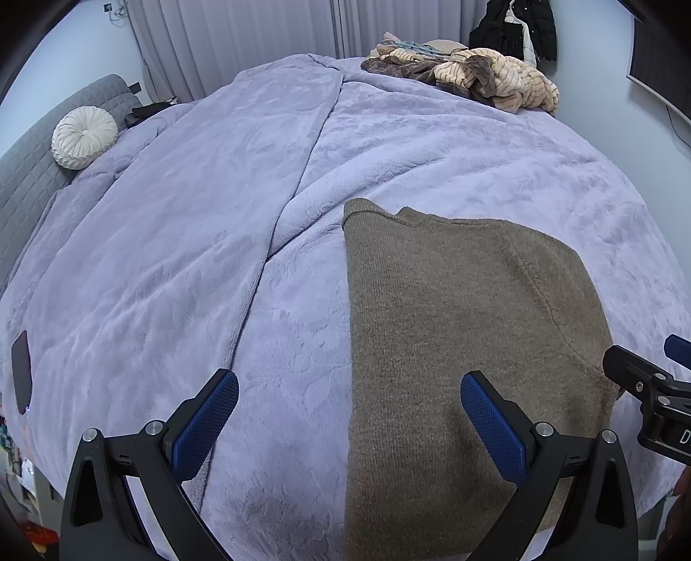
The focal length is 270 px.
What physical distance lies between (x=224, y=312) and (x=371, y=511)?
0.672ft

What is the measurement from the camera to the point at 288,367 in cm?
20.5

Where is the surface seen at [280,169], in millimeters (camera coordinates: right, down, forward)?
(-104, -193, 370)

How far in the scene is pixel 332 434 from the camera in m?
0.172

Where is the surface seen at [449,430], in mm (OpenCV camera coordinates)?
(56, 75, 127)

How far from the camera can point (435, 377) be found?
14.7cm

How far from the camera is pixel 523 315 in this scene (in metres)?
0.173

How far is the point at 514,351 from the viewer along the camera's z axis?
0.514 feet

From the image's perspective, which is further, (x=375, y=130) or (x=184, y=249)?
(x=375, y=130)

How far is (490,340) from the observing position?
162mm

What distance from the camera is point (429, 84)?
1.904 ft

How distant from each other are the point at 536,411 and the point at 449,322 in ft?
0.294

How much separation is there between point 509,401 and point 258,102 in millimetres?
839

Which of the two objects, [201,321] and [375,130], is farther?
[375,130]

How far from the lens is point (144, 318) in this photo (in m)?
0.229

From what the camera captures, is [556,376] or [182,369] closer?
[556,376]

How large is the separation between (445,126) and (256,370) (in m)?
0.480
